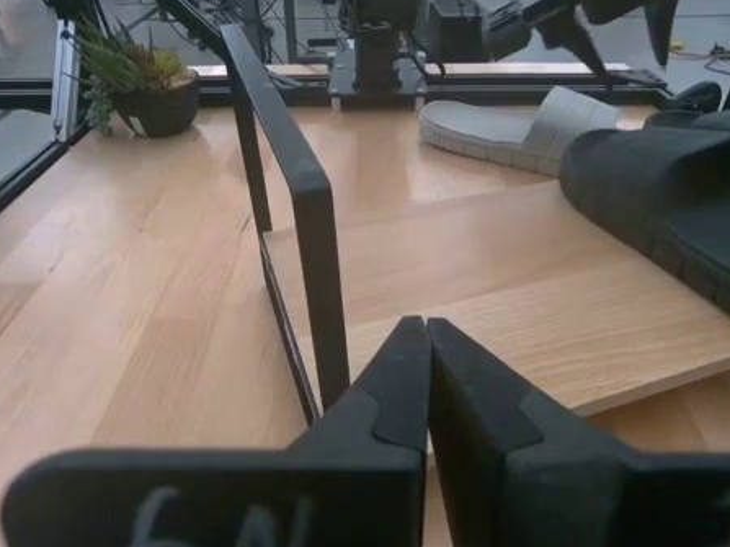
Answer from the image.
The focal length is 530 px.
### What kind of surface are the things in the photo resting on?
They are on a light wooden tabletop with a visible grain.

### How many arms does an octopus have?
Eight

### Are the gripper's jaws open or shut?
Shut, or very nearly so

### Looking at this photo, is the spot at 627,516 or the spot at 396,4 farther from where the picture was taken?
the spot at 396,4

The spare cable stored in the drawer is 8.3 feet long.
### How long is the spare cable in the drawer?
8.3 feet

### Let me know the depth of the spot at 547,413. Answer in centimetres. Spell it out.
seven centimetres

### More than 70 centimetres between the camera and the spot at 670,392? Return a boolean.
false

### Less than 16 centimetres from the camera: is that where the point at pixel 510,284 is? Return a boolean.
false

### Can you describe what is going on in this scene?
A dark gripper points out over a light wooden table, where a wooden board with a black metal frame at its side holds dark footwear. A light grey slip-on shoe lies beyond it, and a potted succulent sits at the far left. Robotic equipment can be seen behind the table's far edge.

